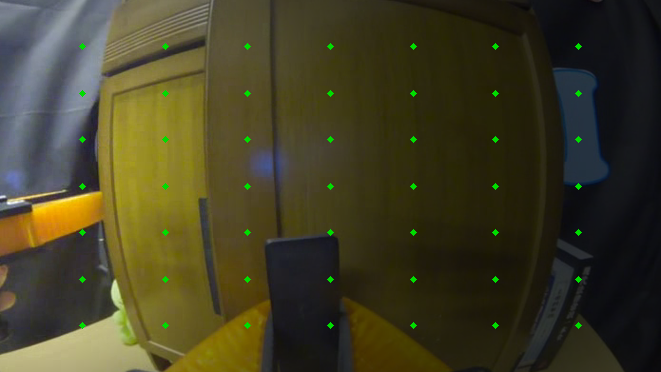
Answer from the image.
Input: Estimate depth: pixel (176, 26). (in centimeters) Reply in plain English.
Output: About 21.7cm from the camera.
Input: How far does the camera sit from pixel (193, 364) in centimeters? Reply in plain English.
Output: Estimated at 7.6cm.
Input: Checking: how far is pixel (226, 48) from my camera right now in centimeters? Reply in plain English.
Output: Close to 11.8cm.
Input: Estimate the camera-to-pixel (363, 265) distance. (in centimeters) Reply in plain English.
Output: Maybe 14.5cm.
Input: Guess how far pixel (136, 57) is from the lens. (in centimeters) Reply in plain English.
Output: It's 23.7cm away.
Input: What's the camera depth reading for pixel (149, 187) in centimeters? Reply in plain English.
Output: Pixel (149, 187) sits about 26.1cm away.
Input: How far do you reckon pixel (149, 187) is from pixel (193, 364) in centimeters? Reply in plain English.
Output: About 23.6cm, straight-line.
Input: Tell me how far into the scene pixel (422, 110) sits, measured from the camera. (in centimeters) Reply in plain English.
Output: Somewhere near 13.8cm.
